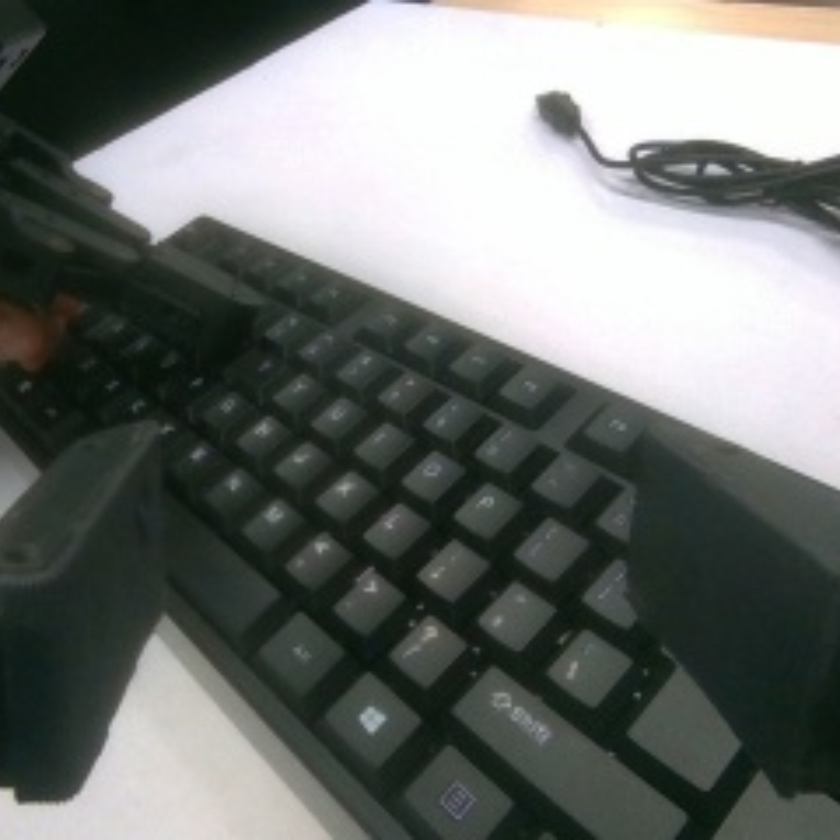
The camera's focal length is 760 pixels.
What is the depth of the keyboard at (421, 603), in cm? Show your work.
Actual size: about 12.3 cm
Edge pixels: (278, 732), (640, 407)
Size in pixels = sqrt((640 - 278)^2 + (732 - 407)^2) = 486 px
Distance from the camera = focal length * actual size / size in pixels = 760 * 12.3 / 486 = 19.2 cm
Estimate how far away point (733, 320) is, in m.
0.25
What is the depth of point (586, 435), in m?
0.20
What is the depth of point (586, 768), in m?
0.15
